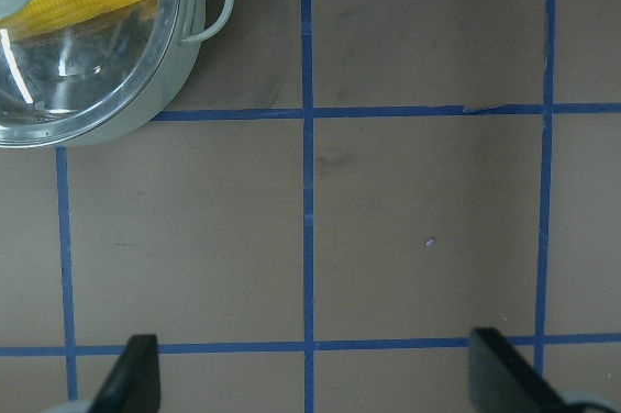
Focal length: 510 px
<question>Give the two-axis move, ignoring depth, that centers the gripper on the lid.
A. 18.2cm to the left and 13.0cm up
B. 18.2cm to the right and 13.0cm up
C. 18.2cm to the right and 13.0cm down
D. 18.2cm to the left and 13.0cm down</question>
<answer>A</answer>
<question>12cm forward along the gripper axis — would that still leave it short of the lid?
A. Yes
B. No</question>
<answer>A</answer>
